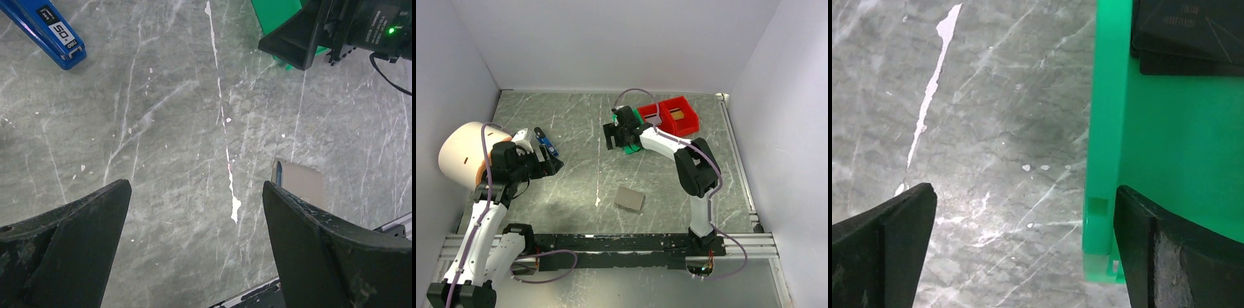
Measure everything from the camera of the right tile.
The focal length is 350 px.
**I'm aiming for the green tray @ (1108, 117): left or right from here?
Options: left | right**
right

